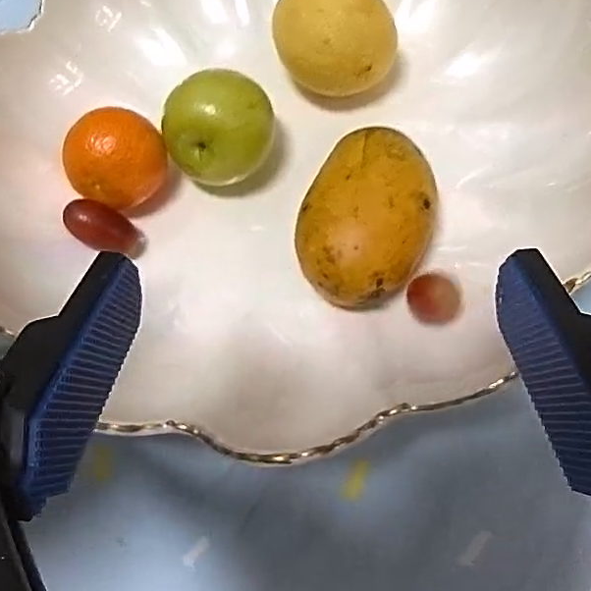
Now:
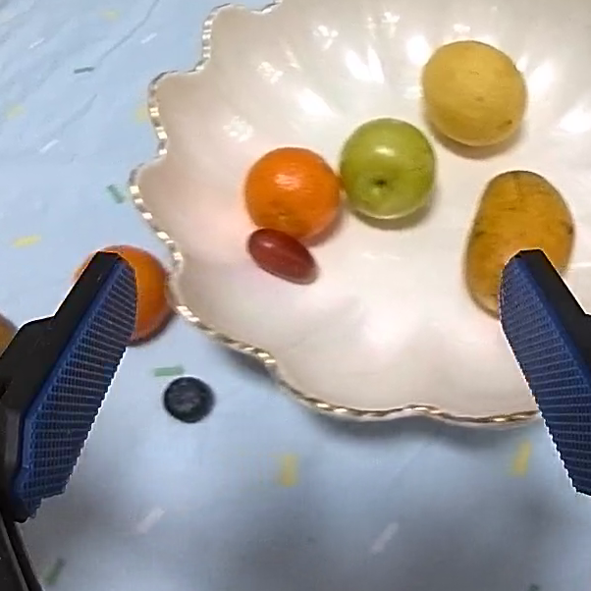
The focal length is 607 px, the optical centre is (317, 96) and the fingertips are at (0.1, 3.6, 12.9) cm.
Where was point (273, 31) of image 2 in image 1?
out of view
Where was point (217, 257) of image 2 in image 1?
[29, 232]
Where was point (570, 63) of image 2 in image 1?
out of view
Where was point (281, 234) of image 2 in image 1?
[99, 204]
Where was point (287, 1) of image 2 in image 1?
out of view
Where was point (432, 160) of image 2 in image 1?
[266, 116]
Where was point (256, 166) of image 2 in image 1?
[72, 129]
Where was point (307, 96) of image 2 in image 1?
[155, 46]
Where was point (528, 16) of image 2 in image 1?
out of view
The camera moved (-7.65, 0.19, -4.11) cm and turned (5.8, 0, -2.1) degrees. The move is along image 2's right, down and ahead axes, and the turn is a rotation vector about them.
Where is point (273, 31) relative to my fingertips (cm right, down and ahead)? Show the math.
Same point in image 1: out of view, so can't triangulate
Depth by eye ≈ 34.8 cm
Right of the camera = (x − centre x) × depth / focal length = (273 − 317) × 34.8 / 607 = -2.5 cm
Down from the camera = (y − centre y) × depth / focal length = (31 − 96) × 34.8 / 607 = -3.7 cm
From the fingertips = (right, down, depth) − fingertips = (-2.5, -3.7, 34.8) − (0.1, 3.6, 12.9) = (-2.6, -7.3, 21.9) cm
Between the fingers? no
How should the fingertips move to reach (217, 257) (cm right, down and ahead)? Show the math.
Same point in image 1: (29, 232)
Lens distortion: too large to triangulate
Depth by eye ≈ 26.2 cm
Right of the camera ≈ -4.5 cm
Down from the camera ≈ 7.2 cm
From the fingertips = (right, down, depth) − fingertips = (-4.5, 7.2, 26.2) − (0.1, 3.6, 12.9) = (-4.6, 3.6, 13.3) cm
Between the fingers? no
